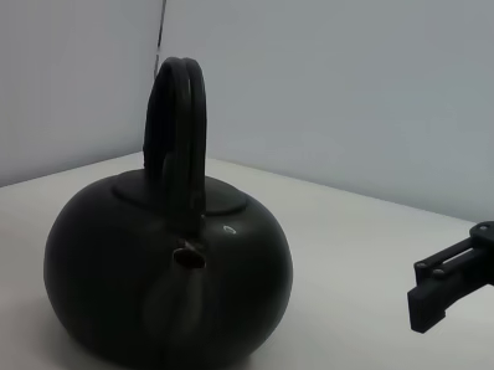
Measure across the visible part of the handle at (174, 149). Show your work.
True size ≈ 8.4 cm
Endpoints: (172, 227), (177, 58)
Size in pixels = sqrt((177 - 172)^2 + (227 - 58)^2) = 169 px
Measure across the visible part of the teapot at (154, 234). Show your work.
True size ≈ 11.3 cm
Endpoints: (47, 289), (240, 191)
Size in pixels = sqrt((240 - 47)^2 + (289 - 191)^2) = 216 px
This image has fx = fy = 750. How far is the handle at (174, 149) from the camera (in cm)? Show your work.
Depth = focal length * true size / size in pixels = 750 * 8.4 / 169 = 37.3 cm
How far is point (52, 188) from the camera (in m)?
0.692
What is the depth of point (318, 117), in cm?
81.6
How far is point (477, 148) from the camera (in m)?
0.744
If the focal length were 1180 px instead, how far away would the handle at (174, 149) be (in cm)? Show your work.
Depth = focal length * true size / size in pixels = 1180 * 8.4 / 169 = 58.7 cm
